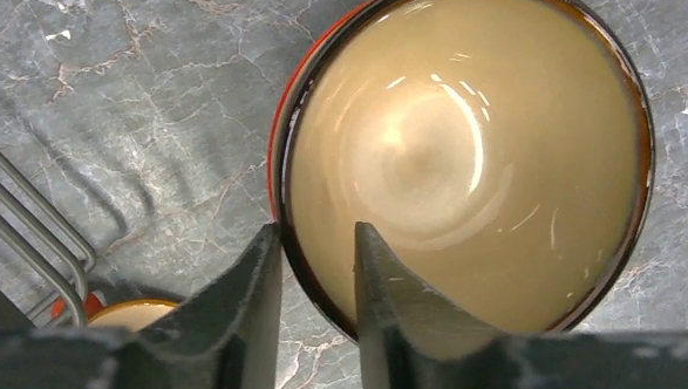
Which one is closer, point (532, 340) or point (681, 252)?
point (532, 340)

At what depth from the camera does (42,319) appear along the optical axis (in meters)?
0.21

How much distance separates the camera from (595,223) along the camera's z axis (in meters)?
0.16

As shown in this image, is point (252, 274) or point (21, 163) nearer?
point (252, 274)

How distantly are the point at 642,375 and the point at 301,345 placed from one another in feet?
0.68

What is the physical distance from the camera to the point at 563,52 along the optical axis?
0.494 ft

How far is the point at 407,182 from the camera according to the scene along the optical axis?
7.34 inches

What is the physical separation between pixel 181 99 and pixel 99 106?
3.2cm

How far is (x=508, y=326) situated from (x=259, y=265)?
0.09 meters

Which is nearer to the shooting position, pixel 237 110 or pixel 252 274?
pixel 252 274

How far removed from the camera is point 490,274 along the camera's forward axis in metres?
0.17

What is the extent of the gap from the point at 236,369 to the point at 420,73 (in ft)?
0.44

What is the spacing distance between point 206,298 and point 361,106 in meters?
0.10

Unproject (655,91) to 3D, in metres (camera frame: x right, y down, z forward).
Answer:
(0.140, -0.046, 0.228)

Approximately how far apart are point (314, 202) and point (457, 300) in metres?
0.06

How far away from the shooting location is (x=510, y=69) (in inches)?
6.43

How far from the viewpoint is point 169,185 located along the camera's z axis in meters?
0.20

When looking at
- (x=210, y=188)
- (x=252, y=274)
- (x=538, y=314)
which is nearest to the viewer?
(x=252, y=274)

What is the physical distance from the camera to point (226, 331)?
0.246 ft

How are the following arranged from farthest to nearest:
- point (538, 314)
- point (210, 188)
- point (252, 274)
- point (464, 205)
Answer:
point (210, 188) > point (464, 205) > point (538, 314) > point (252, 274)

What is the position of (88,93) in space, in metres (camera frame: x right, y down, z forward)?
(-0.100, -0.039, 0.192)

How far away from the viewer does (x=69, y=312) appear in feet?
0.66

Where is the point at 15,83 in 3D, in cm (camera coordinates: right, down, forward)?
(-12.6, -4.2, 18.7)
